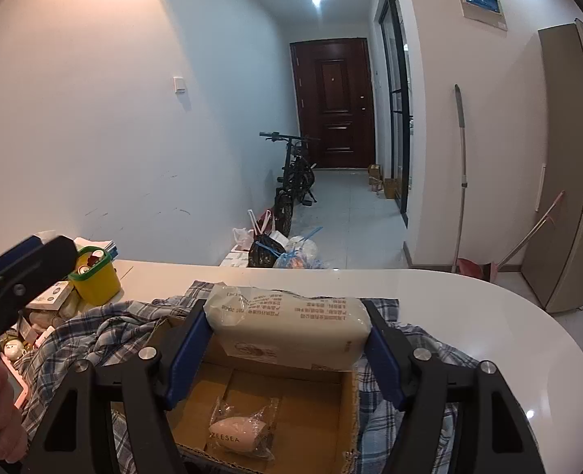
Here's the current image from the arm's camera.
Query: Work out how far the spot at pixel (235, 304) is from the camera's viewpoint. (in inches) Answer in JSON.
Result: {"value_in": 4.1}
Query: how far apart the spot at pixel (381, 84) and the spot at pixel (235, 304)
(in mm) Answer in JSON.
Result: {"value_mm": 3443}
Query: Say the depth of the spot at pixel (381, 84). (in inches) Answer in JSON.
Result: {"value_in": 104.0}
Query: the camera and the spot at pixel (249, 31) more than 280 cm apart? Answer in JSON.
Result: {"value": false}
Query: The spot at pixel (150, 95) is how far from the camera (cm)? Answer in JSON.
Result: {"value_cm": 86.4}
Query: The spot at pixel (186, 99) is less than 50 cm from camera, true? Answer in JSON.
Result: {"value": false}
